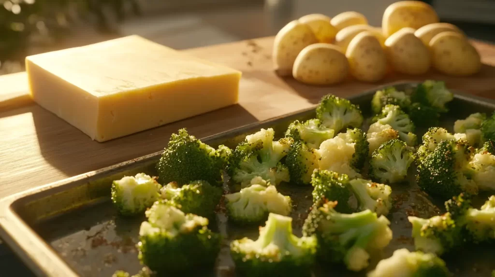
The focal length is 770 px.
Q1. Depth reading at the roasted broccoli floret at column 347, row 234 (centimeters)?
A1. 47.1 centimetres

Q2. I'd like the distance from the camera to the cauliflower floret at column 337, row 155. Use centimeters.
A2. 55.4 centimetres

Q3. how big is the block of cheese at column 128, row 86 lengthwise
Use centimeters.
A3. 18.6 centimetres

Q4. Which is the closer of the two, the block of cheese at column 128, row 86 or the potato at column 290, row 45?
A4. the block of cheese

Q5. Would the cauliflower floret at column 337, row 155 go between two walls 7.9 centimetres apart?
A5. yes

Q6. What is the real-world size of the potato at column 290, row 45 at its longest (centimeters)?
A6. 5.6 centimetres

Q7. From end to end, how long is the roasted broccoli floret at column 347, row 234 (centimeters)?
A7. 5.3 centimetres

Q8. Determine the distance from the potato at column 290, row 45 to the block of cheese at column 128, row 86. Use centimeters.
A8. 21.2 centimetres

